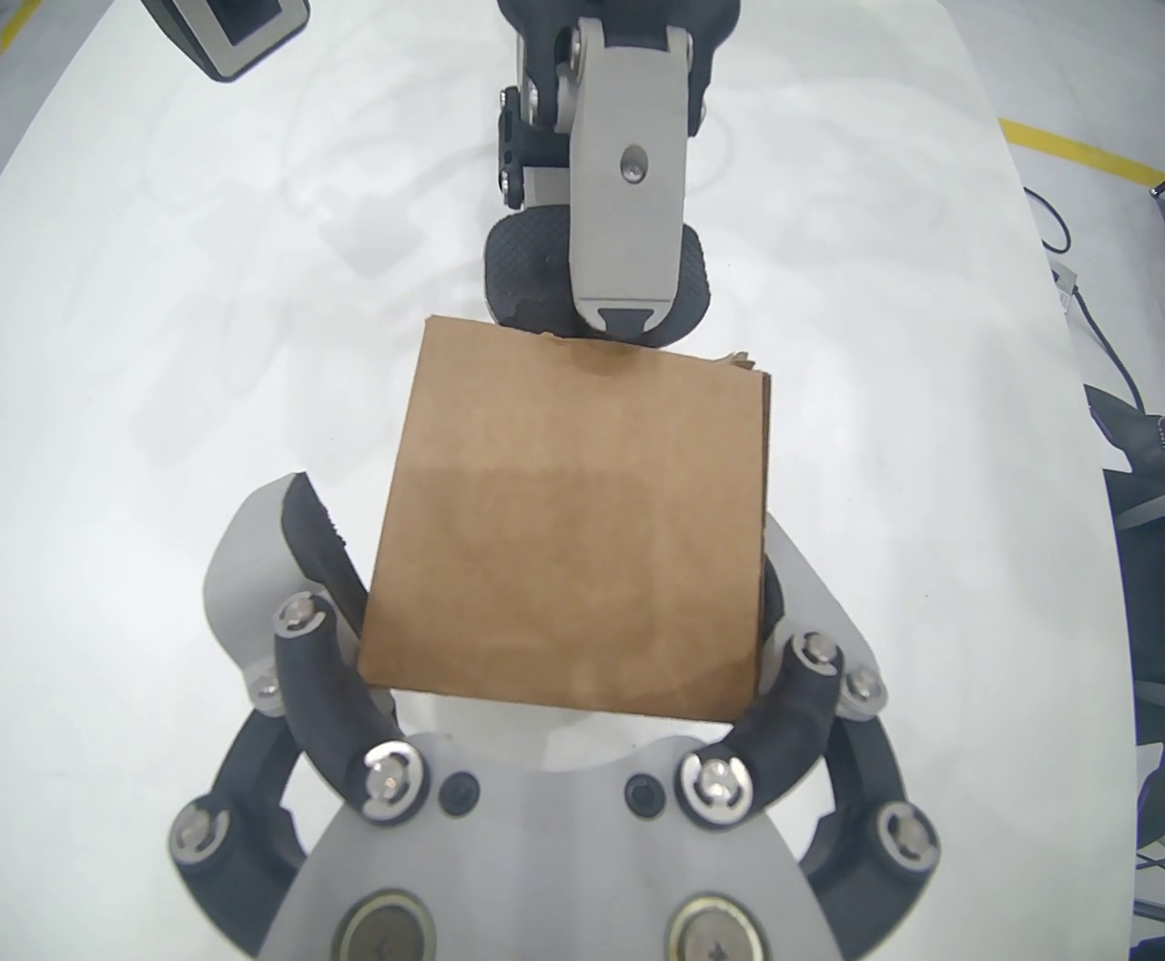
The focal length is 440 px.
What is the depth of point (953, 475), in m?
0.194
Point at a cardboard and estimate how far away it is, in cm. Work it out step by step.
Location: (572, 535)
Edges: (389, 498), (762, 546)
Apparent size = √((762 - 389)² + (546 - 498)²) = 376 px
Actual size ≈ 7.9 cm
Depth = focal length × actual size / apparent size = 440 × 7.9 / 376 = 9.2 cm
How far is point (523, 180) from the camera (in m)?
0.133
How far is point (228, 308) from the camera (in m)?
0.184
